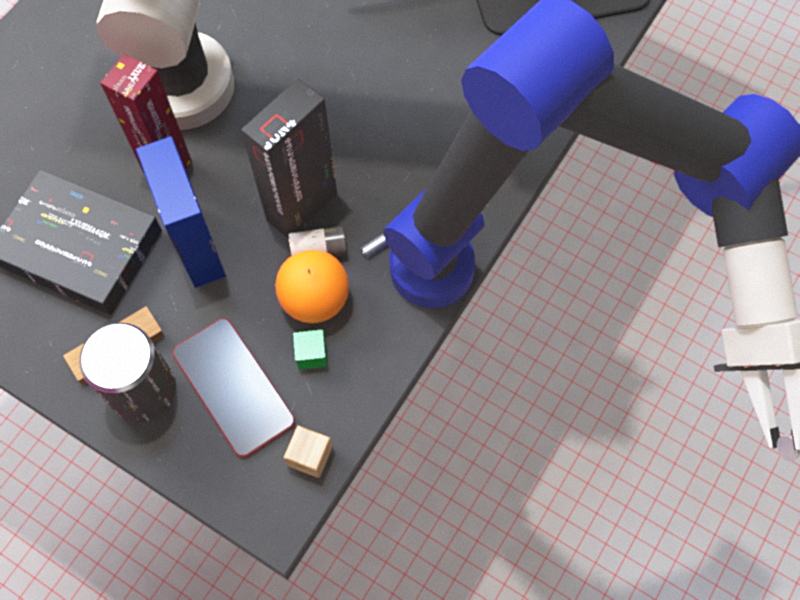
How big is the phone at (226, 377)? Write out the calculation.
Physical span ≈ 14.8 cm
Edge pixels: (198, 333), (269, 442)
Span in the image = √((269 − 198)² + (442 − 333)²) = 130 px
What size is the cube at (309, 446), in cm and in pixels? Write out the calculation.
Physical span ≈ 4.2 cm
Edge pixels: (300, 470), (315, 432)
Span in the image = √((315 − 300)² + (470 − 432)²) = 41 px
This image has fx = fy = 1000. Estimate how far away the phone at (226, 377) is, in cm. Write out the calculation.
Depth = focal length × physical span ÷ span in the image = 1000 × 14.8 ÷ 130 = 113.8 cm
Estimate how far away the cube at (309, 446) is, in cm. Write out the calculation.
Depth = focal length × physical span ÷ span in the image = 1000 × 4.2 ÷ 41 = 102.4 cm
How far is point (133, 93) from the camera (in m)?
1.020
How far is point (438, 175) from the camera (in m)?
0.893
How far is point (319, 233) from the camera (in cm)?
112.5
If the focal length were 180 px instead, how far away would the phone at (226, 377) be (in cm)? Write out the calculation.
Depth = focal length × physical span ÷ span in the image = 180 × 14.8 ÷ 130 = 20.5 cm
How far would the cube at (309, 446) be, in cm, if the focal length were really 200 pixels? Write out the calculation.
Depth = focal length × physical span ÷ span in the image = 200 × 4.2 ÷ 41 = 20.5 cm
